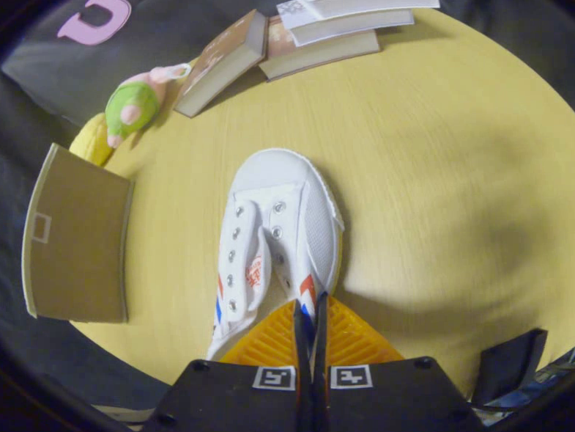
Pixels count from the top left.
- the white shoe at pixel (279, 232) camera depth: 16.3 cm
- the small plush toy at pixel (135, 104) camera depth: 33.5 cm
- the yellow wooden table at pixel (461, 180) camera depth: 16.1 cm
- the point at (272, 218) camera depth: 16.9 cm
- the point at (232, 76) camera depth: 27.5 cm
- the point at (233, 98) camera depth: 31.2 cm
